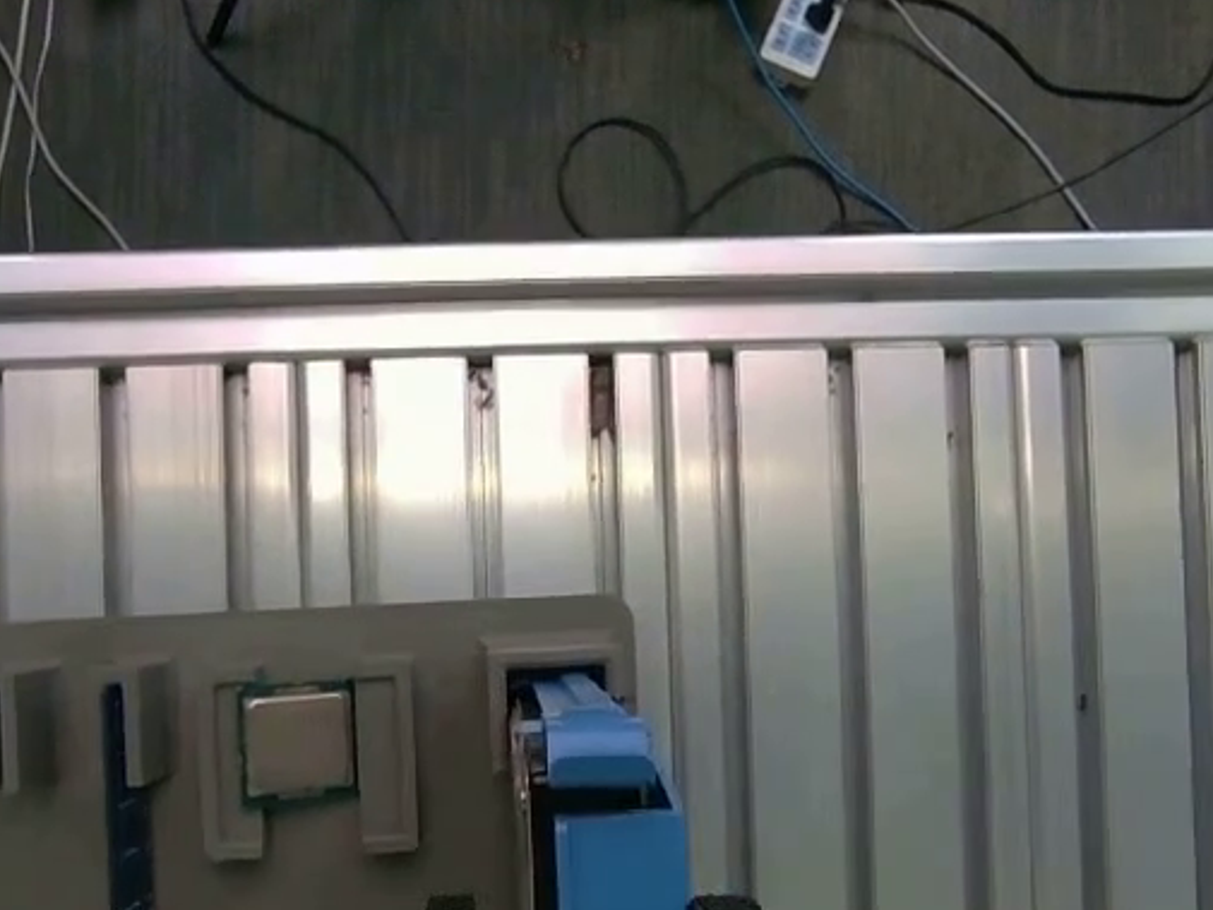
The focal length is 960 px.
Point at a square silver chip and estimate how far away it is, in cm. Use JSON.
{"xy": [296, 747], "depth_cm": 29.0}
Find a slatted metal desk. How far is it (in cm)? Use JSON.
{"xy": [964, 707], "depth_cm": 31.8}
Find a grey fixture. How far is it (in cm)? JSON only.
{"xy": [54, 644], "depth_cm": 29.8}
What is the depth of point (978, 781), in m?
0.32
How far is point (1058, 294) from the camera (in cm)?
32.2
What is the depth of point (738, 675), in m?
0.32
